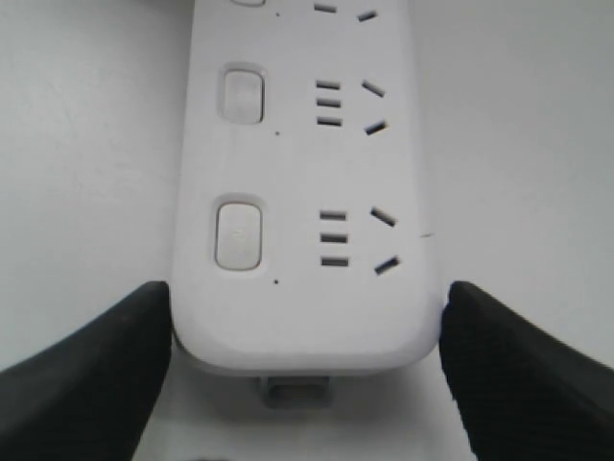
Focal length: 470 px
Looking at this photo, what's the depth of the power strip at 307,307 (cm)?
Answer:
10.3 centimetres
gripper aperture needed for the switch at 238,233 (cm)?
Answer:
1.0 centimetres
Checking: how far is the switch at 238,233 from my camera right now (cm)?
Answer:
10.7 centimetres
Looking at this picture, how long is the switch at 238,233 (cm)?
Answer:
1.6 centimetres
